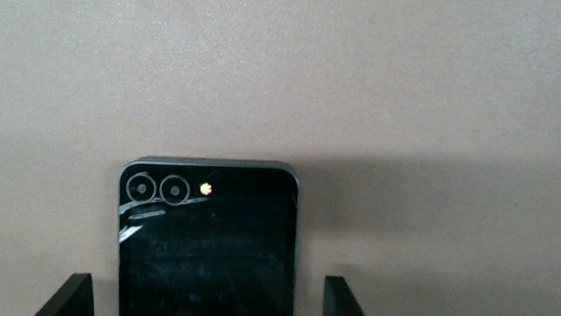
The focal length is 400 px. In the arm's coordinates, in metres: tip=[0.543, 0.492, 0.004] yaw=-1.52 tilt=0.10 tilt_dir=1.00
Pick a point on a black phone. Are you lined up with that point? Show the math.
Black phone: pixel (207, 261)
Spot straight below the gripper: (211, 285)
Offset right in the image ≈ 0.000 m
Offset up in the image ≈ 0.013 m
Image right, in the arm's axes = (cos(yaw), sin(yaw)) = (cos(-1.52), sin(-1.52)) = (0.051, -0.999)
Image up, in the arm's axes = (-sin(yaw), cos(yaw)) = (0.999, 0.051)
Move = offset right · image right + offset up · image up = 0.000 · (0.051, -0.999) + 0.013 · (0.999, 0.051) = (0.013, 0.001) m
New position = tip + move = (0.543, 0.492) + (0.013, 0.001) = (0.556, 0.493) m
Length of the move = √(0.013² + 0.001²) = 0.013 m
Lined up (within 0.02 m)? 0.013 < 0.02, so yes
